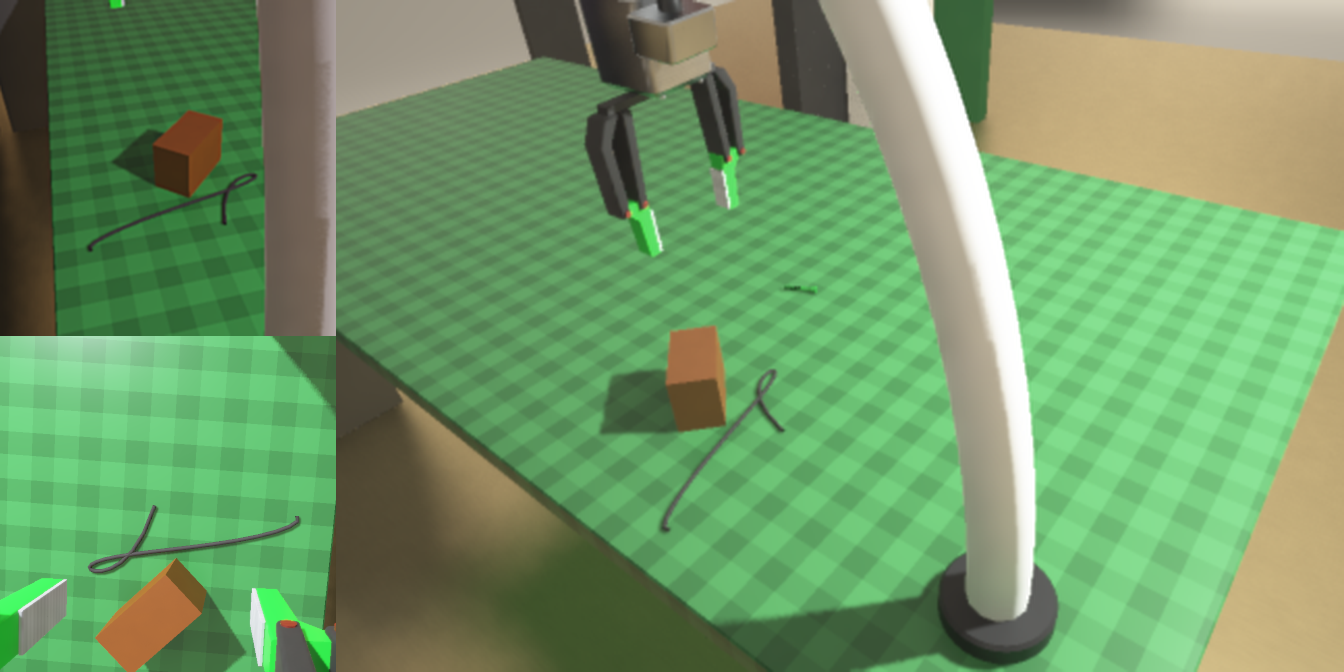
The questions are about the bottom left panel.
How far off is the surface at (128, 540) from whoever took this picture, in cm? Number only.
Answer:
41.5
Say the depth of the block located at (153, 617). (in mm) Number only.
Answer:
350
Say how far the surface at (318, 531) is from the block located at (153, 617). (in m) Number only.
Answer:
0.191
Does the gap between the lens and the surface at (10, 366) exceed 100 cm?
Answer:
no
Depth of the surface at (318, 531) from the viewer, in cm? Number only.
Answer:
37.8
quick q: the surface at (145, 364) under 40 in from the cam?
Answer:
yes
